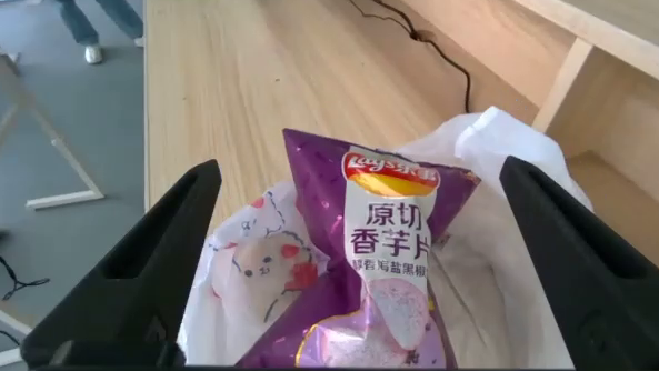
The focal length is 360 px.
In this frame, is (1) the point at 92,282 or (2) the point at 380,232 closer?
(1) the point at 92,282

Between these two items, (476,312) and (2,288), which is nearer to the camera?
(476,312)

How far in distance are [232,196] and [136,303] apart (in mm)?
317

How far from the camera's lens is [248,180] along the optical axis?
39.5cm

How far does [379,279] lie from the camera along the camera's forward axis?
0.573 ft

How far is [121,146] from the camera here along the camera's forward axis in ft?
5.575

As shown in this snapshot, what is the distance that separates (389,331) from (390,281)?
0.075 feet

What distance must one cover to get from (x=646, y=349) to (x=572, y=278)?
0.068ft

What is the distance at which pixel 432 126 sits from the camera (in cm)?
48.2

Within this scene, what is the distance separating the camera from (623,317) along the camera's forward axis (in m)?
0.067

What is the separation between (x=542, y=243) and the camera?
0.315 feet

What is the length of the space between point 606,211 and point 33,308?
5.074 ft

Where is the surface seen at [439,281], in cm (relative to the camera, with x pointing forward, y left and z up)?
(30.6, -9.4, -8.2)

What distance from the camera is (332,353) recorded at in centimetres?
17.2

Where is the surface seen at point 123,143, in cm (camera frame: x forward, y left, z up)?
(171.2, 96.7, 19.7)

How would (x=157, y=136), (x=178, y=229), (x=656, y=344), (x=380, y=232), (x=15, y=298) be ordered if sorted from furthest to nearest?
1. (x=15, y=298)
2. (x=157, y=136)
3. (x=380, y=232)
4. (x=178, y=229)
5. (x=656, y=344)

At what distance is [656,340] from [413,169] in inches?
5.85

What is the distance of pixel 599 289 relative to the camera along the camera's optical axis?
73 millimetres

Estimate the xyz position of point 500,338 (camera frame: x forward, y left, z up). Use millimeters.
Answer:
(274, -132, -118)

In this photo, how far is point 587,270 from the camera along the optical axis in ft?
0.252

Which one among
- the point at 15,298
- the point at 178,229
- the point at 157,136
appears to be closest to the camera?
the point at 178,229

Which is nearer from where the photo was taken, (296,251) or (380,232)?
(380,232)

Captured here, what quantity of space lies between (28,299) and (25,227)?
0.329 m
